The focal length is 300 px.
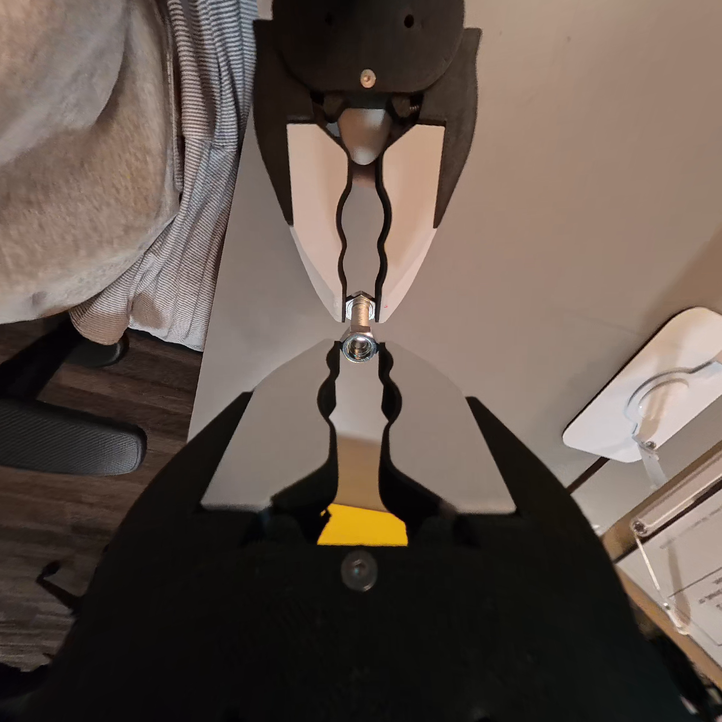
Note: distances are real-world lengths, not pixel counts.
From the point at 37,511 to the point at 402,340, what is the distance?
7.010 ft

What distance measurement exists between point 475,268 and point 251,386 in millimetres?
276

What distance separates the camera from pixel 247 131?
23.4cm

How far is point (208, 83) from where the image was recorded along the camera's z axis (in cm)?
27.0

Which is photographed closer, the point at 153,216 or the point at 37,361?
the point at 153,216

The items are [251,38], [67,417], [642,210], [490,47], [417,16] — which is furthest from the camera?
[67,417]

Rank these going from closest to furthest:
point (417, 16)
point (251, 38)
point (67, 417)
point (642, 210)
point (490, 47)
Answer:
point (417, 16) < point (490, 47) < point (251, 38) < point (642, 210) < point (67, 417)

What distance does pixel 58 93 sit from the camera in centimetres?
17.2

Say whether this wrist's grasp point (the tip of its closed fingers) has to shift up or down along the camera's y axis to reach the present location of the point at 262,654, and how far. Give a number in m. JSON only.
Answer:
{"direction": "down", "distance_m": 0.047}

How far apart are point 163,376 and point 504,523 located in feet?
4.497

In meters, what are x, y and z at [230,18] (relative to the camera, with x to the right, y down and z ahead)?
(-0.108, -0.282, 0.250)

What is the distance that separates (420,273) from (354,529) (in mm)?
368

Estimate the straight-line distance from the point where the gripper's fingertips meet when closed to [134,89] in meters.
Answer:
0.264

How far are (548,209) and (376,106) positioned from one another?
220 mm

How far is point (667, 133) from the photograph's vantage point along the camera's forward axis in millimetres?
256

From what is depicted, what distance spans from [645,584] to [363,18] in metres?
0.503

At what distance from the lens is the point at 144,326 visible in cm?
39.9

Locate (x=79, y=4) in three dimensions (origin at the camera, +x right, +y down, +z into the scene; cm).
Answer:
(-14.7, -18.5, 15.8)

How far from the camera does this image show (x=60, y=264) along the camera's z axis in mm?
213

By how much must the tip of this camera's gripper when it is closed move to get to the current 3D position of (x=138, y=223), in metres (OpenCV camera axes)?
(-0.168, -0.097, 0.084)

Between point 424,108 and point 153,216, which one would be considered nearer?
point 424,108

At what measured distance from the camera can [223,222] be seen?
13.50 inches

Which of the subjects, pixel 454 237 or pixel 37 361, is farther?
pixel 37 361

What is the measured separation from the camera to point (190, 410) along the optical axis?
1267 mm

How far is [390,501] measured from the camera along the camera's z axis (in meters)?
0.077

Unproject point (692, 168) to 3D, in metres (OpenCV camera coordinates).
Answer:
(0.296, -0.172, 0.271)

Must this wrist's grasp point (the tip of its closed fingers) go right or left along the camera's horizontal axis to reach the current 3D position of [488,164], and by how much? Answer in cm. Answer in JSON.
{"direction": "right", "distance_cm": 10.9}
